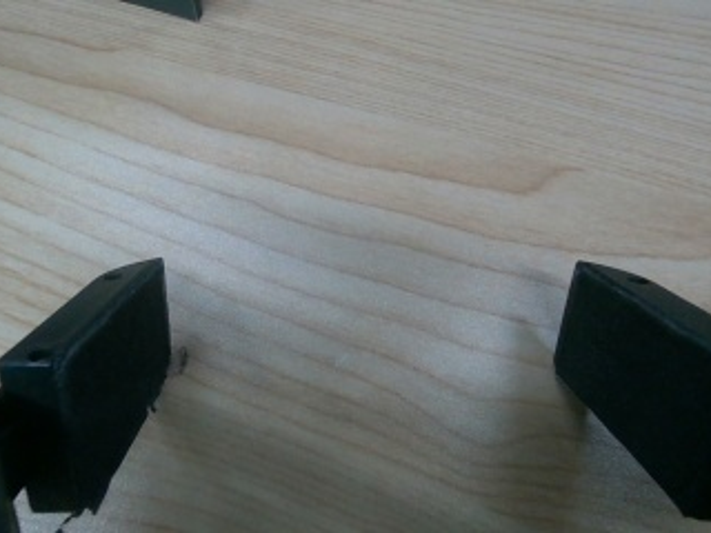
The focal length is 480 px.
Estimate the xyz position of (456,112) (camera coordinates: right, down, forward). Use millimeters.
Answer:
(28, -43, 137)

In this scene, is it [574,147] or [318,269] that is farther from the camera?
[574,147]

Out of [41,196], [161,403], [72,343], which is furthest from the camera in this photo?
[41,196]

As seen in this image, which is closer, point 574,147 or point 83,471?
point 83,471

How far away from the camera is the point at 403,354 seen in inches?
4.07

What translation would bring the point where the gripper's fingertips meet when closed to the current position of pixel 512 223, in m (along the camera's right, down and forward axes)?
(0.039, -0.019, 0.008)

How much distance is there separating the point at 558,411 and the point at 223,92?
11.7 centimetres

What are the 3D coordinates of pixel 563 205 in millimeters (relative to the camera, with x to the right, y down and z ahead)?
(51, -15, 125)

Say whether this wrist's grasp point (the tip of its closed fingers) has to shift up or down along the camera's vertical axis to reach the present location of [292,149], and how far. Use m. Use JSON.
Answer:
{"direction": "up", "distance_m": 0.039}

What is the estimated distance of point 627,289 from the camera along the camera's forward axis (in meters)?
0.079

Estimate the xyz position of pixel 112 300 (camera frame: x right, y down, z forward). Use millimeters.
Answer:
(-37, 5, 71)

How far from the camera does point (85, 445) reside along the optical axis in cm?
6.2

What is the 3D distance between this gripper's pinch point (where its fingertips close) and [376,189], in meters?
0.030

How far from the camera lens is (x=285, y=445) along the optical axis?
0.305ft

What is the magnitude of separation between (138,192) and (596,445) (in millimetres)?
117

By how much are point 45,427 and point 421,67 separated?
0.131 metres

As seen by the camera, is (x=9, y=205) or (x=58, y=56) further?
(x=58, y=56)

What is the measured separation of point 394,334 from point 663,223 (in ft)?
0.242

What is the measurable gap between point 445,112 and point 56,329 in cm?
11.2

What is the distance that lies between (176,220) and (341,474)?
6.9cm

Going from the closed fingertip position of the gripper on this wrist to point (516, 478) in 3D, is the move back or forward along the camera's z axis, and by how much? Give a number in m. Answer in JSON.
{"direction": "back", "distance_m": 0.019}

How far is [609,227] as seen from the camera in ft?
0.401

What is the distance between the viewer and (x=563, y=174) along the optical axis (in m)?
0.129

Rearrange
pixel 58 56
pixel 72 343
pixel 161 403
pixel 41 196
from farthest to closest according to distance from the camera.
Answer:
pixel 58 56 > pixel 41 196 > pixel 161 403 > pixel 72 343

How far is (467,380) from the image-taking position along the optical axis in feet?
0.334

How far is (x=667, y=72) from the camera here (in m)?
0.150

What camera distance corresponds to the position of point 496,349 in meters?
0.105
